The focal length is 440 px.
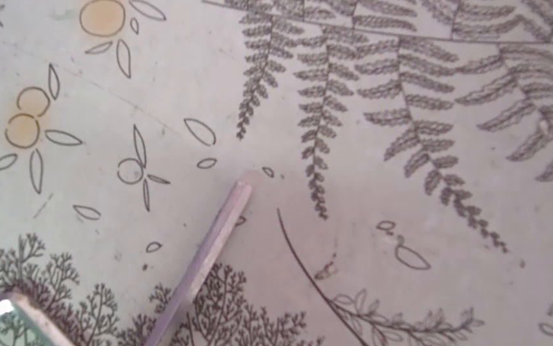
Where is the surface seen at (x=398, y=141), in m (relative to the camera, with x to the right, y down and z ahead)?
(0.029, -0.008, 0.121)

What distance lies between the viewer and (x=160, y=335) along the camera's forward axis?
0.10 metres

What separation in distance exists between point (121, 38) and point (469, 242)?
4.00 inches

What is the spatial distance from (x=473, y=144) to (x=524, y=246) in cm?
2.6

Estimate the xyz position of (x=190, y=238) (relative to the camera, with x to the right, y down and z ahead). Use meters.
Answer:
(-0.022, 0.016, 0.109)

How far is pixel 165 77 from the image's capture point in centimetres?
11.5

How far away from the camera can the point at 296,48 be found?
121 mm

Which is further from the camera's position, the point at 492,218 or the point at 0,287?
the point at 492,218

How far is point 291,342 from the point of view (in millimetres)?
109

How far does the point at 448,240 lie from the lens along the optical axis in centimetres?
11.9

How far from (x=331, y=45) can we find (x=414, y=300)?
0.210 ft

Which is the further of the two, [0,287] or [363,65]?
[363,65]

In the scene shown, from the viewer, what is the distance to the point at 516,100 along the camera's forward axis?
0.13 metres

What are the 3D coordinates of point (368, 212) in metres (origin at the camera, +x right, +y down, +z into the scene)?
(0.021, 0.009, 0.117)

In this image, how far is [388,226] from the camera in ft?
0.38

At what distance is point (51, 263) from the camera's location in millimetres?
103

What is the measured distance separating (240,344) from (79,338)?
0.04m

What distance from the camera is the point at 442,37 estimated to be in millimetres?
127
